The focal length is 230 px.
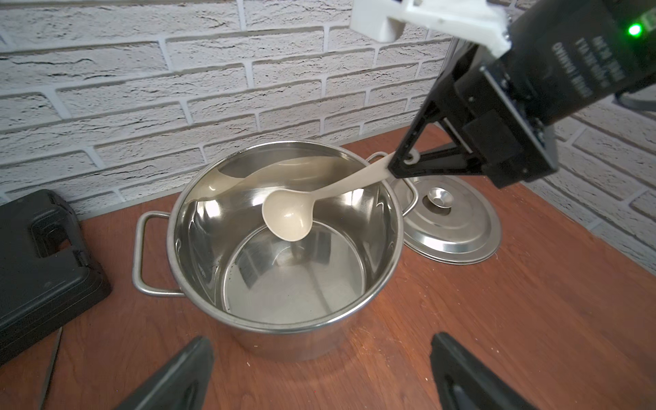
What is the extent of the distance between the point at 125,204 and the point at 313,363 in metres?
0.495

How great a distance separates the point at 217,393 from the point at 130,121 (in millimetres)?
443

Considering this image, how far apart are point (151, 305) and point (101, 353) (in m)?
0.072

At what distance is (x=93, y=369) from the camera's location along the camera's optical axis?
30.2 cm

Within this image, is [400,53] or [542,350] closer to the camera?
[542,350]

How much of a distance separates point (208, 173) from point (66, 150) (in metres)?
0.313

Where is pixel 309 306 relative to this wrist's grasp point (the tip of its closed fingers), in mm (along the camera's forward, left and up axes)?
(260, 22, -88)

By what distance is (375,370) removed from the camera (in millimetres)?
315

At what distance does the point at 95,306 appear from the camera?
0.349 m

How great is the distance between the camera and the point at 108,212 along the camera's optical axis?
483mm

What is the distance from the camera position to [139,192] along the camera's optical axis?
1.631 feet

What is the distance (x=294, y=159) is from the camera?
36.6 cm

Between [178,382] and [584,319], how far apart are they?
0.572 metres

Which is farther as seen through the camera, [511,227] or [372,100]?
[372,100]

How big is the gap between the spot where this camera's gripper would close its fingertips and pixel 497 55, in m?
0.165

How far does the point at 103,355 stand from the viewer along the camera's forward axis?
310 mm

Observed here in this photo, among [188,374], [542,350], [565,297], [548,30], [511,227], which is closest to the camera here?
[188,374]

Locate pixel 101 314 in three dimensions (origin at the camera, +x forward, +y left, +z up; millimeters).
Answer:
(343, 331, -144)

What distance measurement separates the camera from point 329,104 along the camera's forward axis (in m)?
0.578

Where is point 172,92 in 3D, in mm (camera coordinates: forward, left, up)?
(416, 273, 200)

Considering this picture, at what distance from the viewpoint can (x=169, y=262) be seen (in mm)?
220

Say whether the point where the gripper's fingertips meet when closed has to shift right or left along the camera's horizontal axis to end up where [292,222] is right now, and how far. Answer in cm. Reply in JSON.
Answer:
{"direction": "left", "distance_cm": 4.6}

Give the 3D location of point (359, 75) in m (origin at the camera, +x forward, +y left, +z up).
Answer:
(0.568, -0.091, 0.313)

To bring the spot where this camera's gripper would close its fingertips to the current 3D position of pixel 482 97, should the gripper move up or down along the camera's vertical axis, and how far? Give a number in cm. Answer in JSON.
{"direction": "up", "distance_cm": 10.6}

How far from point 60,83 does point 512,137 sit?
0.562 metres

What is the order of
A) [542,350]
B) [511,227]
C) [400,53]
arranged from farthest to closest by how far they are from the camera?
[400,53] → [511,227] → [542,350]
